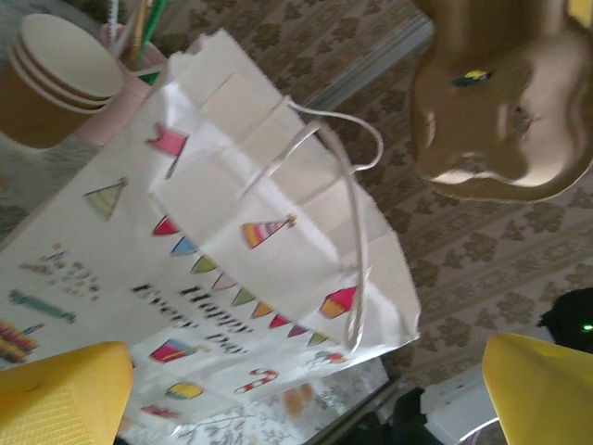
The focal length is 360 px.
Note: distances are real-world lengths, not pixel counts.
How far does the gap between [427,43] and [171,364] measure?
3.081 feet

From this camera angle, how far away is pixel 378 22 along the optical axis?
0.854 metres

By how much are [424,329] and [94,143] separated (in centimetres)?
74.9

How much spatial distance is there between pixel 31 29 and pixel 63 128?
0.291ft

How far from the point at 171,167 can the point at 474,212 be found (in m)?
0.779

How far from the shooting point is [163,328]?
0.224 meters

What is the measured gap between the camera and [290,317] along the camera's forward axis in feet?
0.711

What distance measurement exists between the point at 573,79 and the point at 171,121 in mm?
191

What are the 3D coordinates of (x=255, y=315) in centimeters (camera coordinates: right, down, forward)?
(-2.6, 5.5, 21.4)

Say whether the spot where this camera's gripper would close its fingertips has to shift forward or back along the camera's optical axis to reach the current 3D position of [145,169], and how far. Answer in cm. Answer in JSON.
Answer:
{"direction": "forward", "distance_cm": 6.7}

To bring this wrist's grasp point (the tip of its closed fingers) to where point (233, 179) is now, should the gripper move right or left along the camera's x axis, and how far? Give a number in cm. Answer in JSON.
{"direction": "left", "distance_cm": 3.3}

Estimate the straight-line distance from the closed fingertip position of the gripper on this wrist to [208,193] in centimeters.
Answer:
10.2

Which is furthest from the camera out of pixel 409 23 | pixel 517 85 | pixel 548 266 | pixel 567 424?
pixel 409 23

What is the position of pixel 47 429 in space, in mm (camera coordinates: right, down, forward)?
(-46, 38, 66)

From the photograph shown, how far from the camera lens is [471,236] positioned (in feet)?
2.619

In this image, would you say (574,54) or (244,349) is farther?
(244,349)

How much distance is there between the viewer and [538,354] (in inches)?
3.05

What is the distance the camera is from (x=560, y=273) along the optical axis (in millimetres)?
709

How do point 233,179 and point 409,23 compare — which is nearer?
point 233,179

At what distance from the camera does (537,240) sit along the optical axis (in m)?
0.733

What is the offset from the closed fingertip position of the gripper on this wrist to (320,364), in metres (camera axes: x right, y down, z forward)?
(0.013, 0.065, 0.159)

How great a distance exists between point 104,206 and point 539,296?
813 mm

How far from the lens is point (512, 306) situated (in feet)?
2.443

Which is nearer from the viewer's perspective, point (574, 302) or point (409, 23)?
point (574, 302)

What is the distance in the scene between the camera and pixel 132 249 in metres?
0.186

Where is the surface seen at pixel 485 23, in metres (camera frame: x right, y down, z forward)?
(0.099, -0.106, 0.190)

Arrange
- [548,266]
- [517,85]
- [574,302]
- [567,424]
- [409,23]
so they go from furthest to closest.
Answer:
[409,23]
[548,266]
[574,302]
[517,85]
[567,424]
